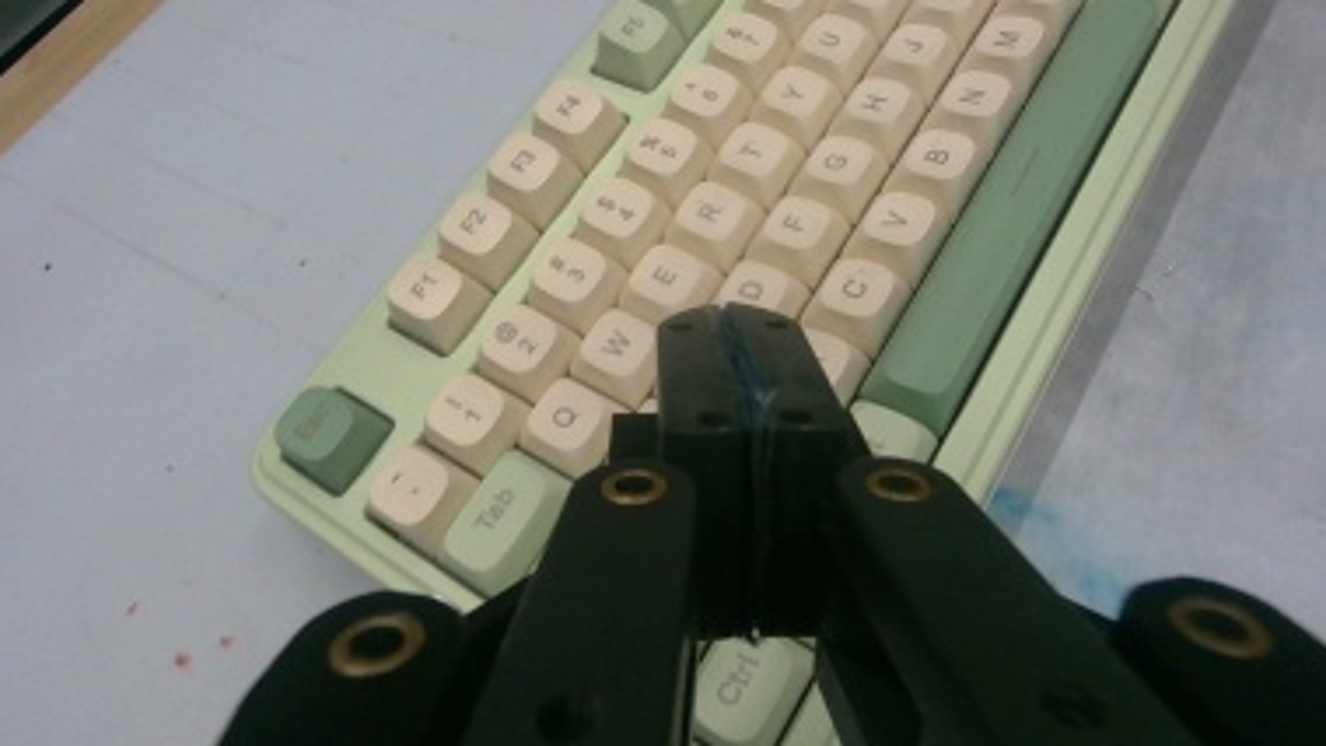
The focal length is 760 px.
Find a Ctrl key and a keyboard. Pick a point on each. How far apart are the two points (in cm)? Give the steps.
Ctrl key: at (330, 429), depth ≈ 15.8 cm
Keyboard: at (858, 166), depth ≈ 16.6 cm
Gap across the image ≈ 12.6 cm
Depth gap = 16.6 - 15.8 = 0.8 cm
Distance = √(gap across the image² + depth gap²) = √(12.6² + 0.8²) = 12.6 cm
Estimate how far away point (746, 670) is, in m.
0.129
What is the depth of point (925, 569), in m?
0.066
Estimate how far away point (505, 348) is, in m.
0.160
